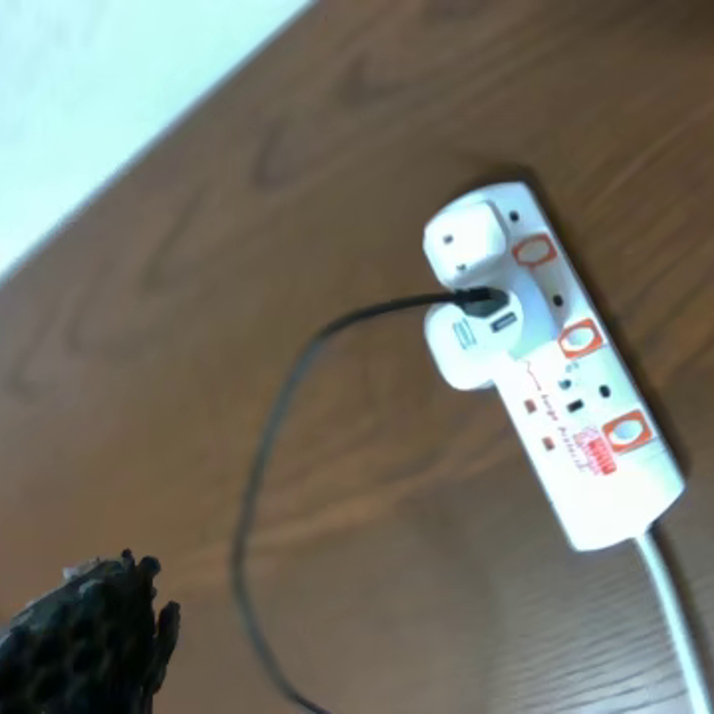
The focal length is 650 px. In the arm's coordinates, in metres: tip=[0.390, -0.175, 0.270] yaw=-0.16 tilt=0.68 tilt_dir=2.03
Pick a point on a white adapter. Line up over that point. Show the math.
White adapter: at (536, 348)
Where the gripper would land: (665, 476)
Error right in the picture ≈ -0.056 m
Error up in the picture ≈ 0.064 m
Picture right, in the arm's axes = (cos(yaw), sin(yaw)) = (cos(-0.16), sin(-0.16)) = (0.987, -0.159)
Picture up, in the arm's axes = (-sin(yaw), cos(yaw)) = (0.159, 0.987)
Move = error right · picture right + error up · picture up = -0.056 · (0.987, -0.159) + 0.064 · (0.159, 0.987) = (-0.045, 0.072) m
Target = tip + move = (0.390, -0.175) + (-0.045, 0.072) = (0.345, -0.103) m
Length of the move = √((-0.045)² + 0.072²) = 0.085 m
Already lined up (within 0.02 m)? 0.085 ≥ 0.02, so no
